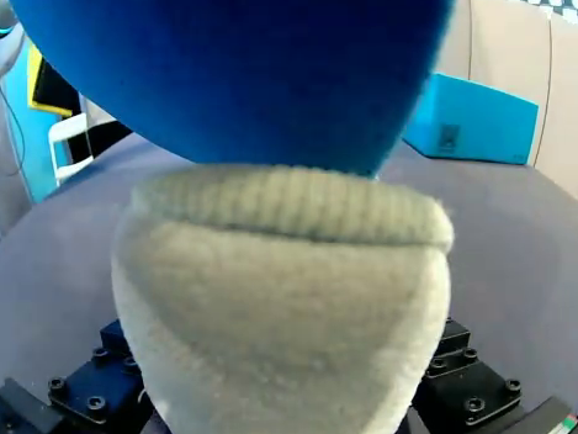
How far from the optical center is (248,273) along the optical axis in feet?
0.136

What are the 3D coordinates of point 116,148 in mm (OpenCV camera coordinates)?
(-393, -154, 483)

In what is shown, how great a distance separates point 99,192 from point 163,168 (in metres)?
0.106

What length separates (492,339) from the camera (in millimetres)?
114

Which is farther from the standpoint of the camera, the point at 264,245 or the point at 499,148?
the point at 499,148

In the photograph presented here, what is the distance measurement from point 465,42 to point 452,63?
26.5cm

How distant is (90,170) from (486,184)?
26.13 inches

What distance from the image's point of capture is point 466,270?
6.62 inches

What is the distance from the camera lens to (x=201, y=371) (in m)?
0.040

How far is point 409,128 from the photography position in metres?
0.421

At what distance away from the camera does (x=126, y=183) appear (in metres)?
0.317

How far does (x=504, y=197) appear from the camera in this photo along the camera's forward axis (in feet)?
0.868

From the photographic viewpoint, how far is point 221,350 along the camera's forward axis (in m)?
0.040

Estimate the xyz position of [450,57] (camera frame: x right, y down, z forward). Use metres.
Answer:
(1.281, -1.247, 1.466)

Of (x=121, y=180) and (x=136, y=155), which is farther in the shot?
(x=136, y=155)

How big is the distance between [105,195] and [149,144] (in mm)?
226

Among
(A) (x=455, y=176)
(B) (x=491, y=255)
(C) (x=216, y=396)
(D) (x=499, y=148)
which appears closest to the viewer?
(C) (x=216, y=396)

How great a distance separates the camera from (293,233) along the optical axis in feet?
0.144

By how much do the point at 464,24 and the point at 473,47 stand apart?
222 millimetres

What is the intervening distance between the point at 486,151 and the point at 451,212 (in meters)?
0.257

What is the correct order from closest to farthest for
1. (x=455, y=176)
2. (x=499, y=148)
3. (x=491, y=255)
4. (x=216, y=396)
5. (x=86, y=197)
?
1. (x=216, y=396)
2. (x=491, y=255)
3. (x=86, y=197)
4. (x=455, y=176)
5. (x=499, y=148)

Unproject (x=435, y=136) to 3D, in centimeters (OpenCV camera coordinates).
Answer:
(23.6, -12.8, 35.6)

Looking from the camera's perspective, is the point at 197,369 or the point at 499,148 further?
the point at 499,148
